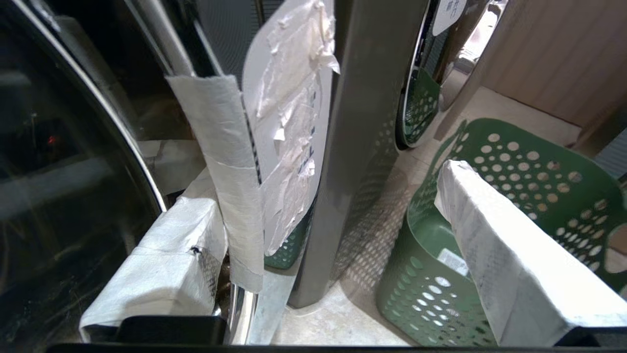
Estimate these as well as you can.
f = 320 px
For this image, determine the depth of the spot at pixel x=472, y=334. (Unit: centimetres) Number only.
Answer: 39.2
